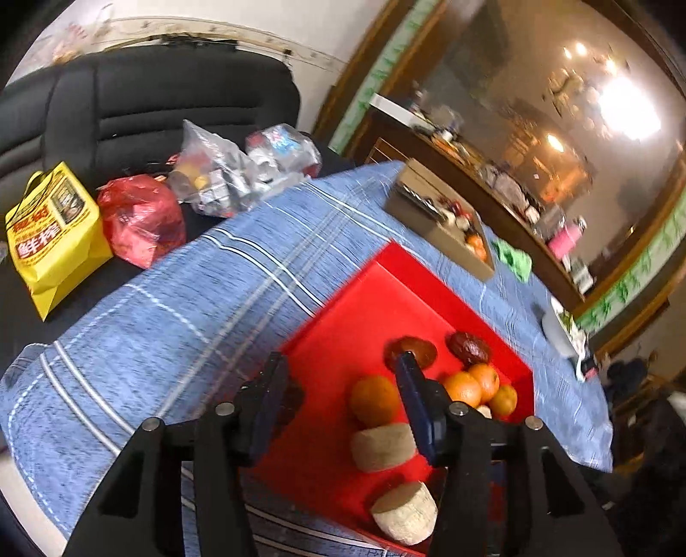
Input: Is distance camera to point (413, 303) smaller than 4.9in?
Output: no
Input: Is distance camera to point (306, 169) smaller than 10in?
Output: no
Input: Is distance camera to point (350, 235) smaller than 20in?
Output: yes
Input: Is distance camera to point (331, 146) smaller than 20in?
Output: no
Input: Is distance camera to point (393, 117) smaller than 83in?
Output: yes
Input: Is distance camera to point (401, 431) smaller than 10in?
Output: yes
